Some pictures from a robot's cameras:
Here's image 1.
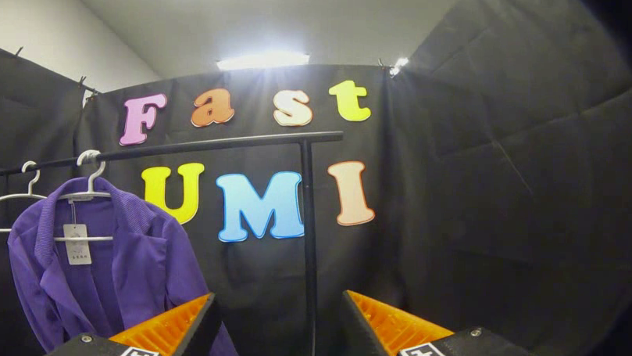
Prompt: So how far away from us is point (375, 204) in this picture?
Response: 100.3 cm.

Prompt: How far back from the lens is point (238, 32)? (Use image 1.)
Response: 212.3 cm.

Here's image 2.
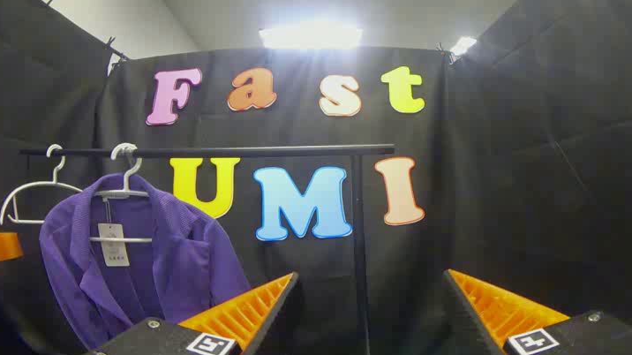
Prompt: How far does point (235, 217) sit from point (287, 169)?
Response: 29.0 cm.

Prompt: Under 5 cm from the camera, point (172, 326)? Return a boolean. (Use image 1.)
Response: False

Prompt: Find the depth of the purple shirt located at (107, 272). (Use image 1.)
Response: 31.1 cm.

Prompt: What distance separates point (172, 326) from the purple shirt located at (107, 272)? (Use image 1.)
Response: 39.8 cm.

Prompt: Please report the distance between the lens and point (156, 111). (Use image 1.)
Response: 106.3 cm.

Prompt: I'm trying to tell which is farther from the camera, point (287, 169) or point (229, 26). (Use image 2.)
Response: Point (229, 26).

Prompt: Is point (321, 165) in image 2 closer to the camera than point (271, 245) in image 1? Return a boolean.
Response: False

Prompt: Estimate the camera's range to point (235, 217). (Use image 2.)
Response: 102.7 cm.

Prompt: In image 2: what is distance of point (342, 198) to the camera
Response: 102.5 cm.

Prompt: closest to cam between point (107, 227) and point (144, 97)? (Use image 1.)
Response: Point (107, 227).

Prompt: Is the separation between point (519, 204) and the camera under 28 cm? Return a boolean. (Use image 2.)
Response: False

